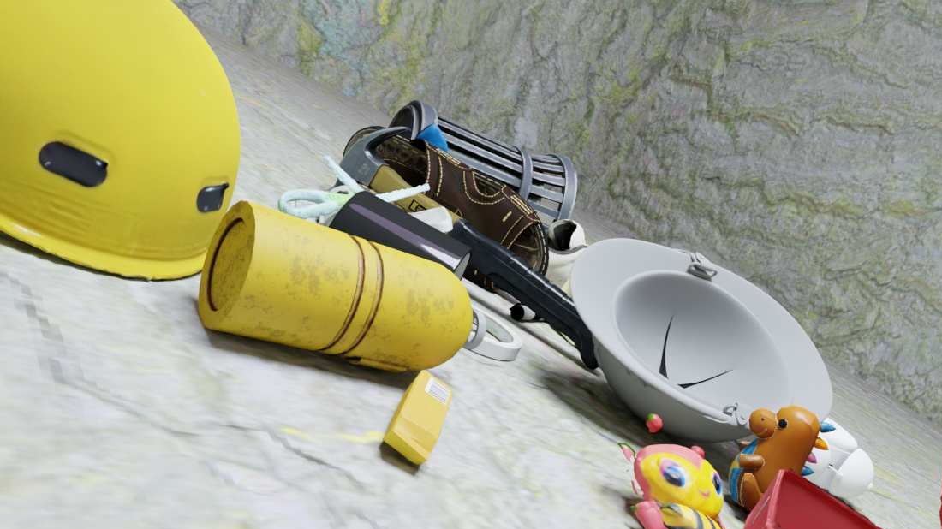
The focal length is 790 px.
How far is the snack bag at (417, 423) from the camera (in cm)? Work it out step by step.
Opposite edges: (439, 379), (401, 454)
True size across the line of sight ≈ 4.5 cm
Size in the image = √((439 − 401)² + (454 − 379)²) = 84 px
Distance from the camera = focal length × true size / size in the image = 790 × 4.5 / 84 = 42.3 cm
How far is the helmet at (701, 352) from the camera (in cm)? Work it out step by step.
Opposite edges: (570, 275), (826, 418)
True size across the line of sight ≈ 25.8 cm
Size in the image = √((826 − 570)² + (418 − 275)²) = 293 px
Distance from the camera = focal length × true size / size in the image = 790 × 25.8 / 293 = 69.6 cm
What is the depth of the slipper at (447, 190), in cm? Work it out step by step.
Opposite edges: (357, 131), (547, 255)
True size across the line of sight ≈ 24.5 cm
Size in the image = √((547 − 357)² + (255 − 131)²) = 227 px
Distance from the camera = focal length × true size / size in the image = 790 × 24.5 / 227 = 85.3 cm
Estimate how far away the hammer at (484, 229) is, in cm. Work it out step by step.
Opposite edges: (348, 142), (598, 363)
True size across the line of sight ≈ 32.7 cm
Size in the image = √((598 − 348)² + (363 − 142)²) = 334 px
Distance from the camera = focal length × true size / size in the image = 790 × 32.7 / 334 = 77.3 cm
